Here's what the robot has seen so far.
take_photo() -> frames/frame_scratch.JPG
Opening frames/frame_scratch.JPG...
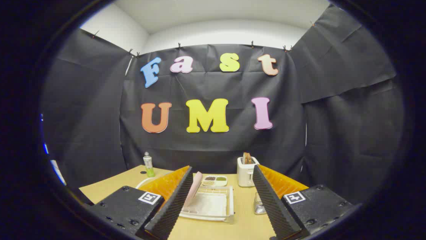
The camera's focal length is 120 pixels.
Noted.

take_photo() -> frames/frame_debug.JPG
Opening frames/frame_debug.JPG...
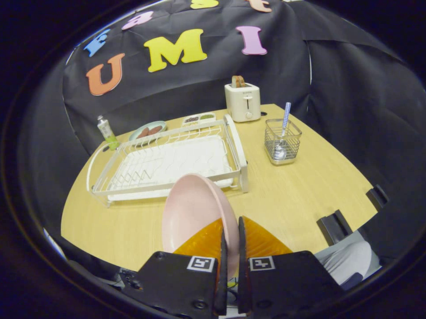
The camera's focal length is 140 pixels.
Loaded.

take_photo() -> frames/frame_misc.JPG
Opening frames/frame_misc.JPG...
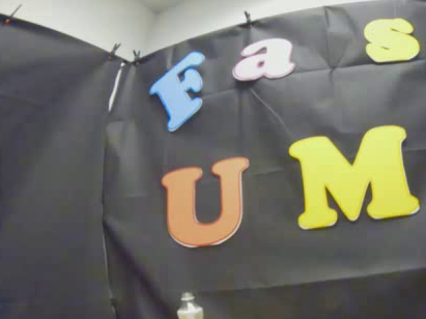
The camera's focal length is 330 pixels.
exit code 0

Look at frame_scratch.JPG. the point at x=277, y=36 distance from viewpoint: 101.6 cm
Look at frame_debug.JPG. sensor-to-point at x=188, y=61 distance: 59.9 cm
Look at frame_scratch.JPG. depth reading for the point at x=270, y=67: 97.1 cm
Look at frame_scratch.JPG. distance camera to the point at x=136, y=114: 97.9 cm
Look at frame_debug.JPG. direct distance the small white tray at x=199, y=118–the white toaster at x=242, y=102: 24.9 cm
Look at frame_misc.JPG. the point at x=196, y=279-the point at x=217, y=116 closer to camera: the point at x=196, y=279
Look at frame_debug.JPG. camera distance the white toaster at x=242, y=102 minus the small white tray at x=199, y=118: -17.5 cm
